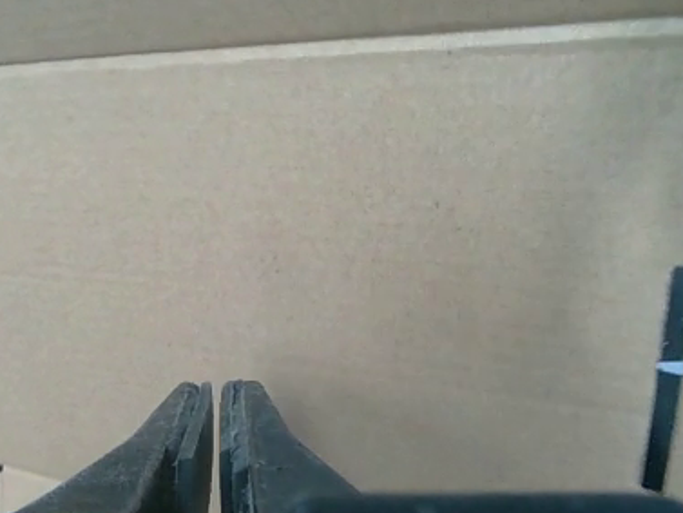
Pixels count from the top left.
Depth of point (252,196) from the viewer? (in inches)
5.9
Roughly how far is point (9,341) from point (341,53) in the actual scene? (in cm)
12.4
